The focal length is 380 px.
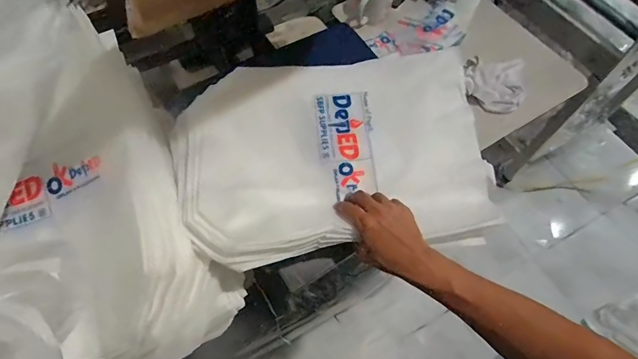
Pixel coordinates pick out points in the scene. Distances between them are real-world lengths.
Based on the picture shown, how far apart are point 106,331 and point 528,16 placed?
4.509 feet

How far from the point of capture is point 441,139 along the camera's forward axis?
0.628 m

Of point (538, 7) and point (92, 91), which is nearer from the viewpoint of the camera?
point (92, 91)

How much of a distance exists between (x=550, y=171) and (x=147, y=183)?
1603mm

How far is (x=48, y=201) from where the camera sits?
20.33 inches

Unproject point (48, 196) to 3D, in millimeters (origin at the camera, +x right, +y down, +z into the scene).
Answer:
(-369, 24, 518)

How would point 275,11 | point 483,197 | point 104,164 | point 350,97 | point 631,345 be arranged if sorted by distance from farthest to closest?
point 275,11, point 631,345, point 350,97, point 483,197, point 104,164

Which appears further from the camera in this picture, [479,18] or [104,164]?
[479,18]

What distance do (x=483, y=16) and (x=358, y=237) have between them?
81.5 cm

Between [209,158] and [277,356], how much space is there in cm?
90.5

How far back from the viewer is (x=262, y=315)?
1.242m

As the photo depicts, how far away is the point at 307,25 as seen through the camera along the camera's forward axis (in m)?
0.949

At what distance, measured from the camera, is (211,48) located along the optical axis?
0.847 meters

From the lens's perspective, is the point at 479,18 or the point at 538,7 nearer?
the point at 479,18

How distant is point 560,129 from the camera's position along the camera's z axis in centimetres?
149.8

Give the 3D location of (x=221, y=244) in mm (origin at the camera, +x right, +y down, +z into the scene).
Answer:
(-130, 87, 507)

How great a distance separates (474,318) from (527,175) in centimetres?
129.9

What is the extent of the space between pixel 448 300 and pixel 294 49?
636 mm

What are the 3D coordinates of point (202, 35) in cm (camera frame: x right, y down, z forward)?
(-25.5, -31.6, 83.4)

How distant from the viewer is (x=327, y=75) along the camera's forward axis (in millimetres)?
662

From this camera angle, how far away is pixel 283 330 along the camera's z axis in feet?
3.479

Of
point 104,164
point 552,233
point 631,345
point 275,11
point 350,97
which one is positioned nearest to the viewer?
point 104,164

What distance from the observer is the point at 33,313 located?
277 millimetres
